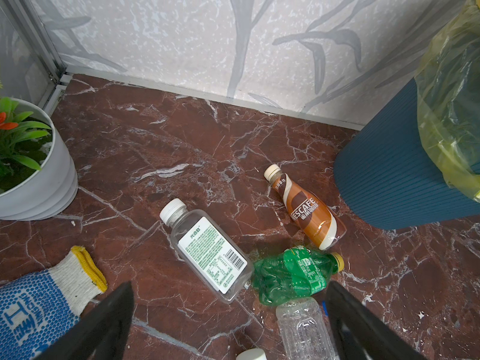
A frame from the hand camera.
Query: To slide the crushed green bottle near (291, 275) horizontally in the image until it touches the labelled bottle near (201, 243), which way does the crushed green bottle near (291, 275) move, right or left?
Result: left
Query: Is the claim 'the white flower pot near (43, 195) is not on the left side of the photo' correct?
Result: no
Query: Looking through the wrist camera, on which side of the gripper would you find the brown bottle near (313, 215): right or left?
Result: right
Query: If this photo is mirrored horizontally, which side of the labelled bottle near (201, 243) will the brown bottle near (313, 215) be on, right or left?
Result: left
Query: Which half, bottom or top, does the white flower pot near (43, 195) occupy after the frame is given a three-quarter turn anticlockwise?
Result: top
